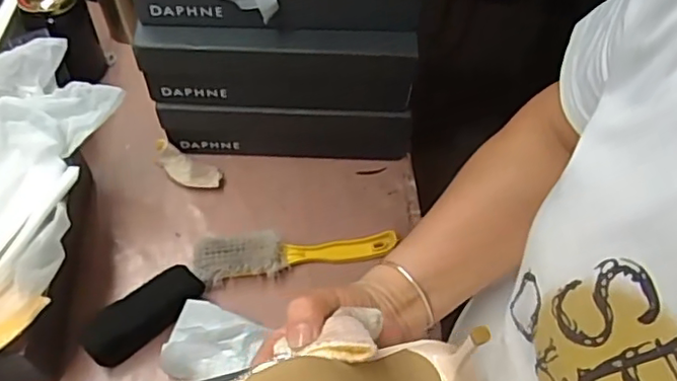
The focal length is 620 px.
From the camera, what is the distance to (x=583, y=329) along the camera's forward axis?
0.940 ft

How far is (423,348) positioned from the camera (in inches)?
15.59

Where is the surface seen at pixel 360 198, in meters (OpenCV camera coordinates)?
(0.027, 0.009, 0.763)

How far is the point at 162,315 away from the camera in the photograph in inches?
25.31

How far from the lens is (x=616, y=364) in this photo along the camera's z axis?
10.70 inches

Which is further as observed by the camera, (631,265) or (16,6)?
(16,6)

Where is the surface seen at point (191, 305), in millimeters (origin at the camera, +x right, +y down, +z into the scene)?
(-152, 119, 637)

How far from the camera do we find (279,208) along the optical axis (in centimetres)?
74.4

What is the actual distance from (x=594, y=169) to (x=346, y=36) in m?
0.410

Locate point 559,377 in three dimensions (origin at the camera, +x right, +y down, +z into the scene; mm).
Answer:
(108, 91, 300)

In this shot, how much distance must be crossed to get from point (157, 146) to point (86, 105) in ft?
0.407

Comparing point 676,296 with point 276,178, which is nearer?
point 676,296

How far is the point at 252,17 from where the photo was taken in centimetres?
63.1

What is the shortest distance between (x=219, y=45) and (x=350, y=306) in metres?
0.357

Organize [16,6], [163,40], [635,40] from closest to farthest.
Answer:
1. [635,40]
2. [163,40]
3. [16,6]

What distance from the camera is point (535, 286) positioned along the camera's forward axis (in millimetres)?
317

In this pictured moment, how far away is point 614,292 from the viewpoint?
10.78 inches

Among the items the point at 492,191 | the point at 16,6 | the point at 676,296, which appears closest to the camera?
the point at 676,296

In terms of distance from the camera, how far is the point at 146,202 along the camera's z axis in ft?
2.505

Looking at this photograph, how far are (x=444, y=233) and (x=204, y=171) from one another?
40.1 cm

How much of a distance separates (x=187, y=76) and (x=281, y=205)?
0.186 meters

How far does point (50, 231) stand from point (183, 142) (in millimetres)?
221
